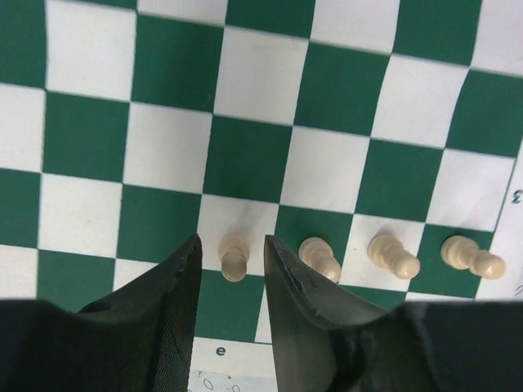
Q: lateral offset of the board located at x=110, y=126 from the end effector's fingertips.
5.5 cm to the left.

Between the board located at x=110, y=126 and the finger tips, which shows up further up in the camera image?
The board located at x=110, y=126.

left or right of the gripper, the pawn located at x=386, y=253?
Right.

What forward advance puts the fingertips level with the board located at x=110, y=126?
About 4.5 cm.

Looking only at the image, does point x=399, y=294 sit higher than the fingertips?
No.

